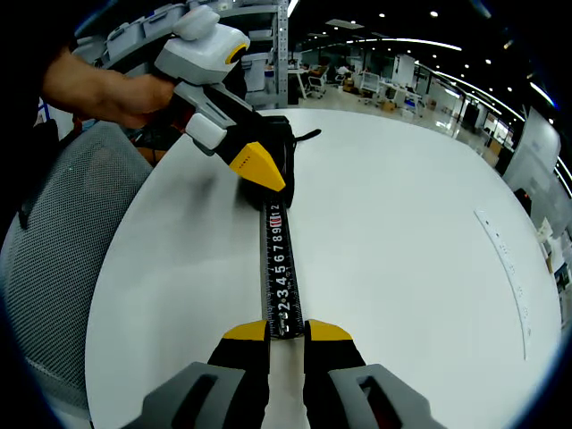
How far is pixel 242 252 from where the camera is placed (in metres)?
0.167

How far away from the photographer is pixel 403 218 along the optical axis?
20.0 centimetres

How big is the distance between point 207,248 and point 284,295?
0.092 m

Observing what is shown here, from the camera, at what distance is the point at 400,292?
5.58 inches

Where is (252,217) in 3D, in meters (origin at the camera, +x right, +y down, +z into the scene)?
(-0.038, -0.011, 0.194)

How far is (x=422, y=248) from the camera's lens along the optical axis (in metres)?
0.172

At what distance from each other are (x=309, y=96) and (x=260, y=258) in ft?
13.610

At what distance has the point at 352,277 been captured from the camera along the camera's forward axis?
0.153m

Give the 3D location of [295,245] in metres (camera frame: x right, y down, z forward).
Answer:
(0.006, 0.016, 0.174)

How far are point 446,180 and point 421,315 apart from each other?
0.998 ft

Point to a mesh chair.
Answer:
[63, 241]

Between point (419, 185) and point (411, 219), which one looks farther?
point (419, 185)

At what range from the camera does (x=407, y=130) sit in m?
0.441

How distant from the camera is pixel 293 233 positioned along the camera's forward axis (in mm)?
182

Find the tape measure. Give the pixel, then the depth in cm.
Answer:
(281, 143), 15.9 cm

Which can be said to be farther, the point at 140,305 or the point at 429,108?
the point at 429,108

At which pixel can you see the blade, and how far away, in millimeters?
[276, 269], 134 millimeters

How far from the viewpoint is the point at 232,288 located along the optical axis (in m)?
0.145

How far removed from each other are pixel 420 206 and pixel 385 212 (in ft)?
0.230

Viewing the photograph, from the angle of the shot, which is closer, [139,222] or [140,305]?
[140,305]
